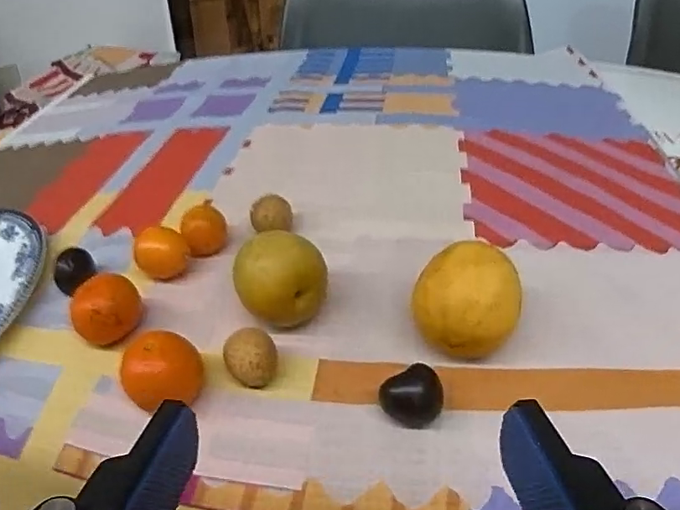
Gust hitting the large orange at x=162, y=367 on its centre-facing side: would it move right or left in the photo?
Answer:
left
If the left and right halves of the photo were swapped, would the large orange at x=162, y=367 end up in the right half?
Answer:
yes
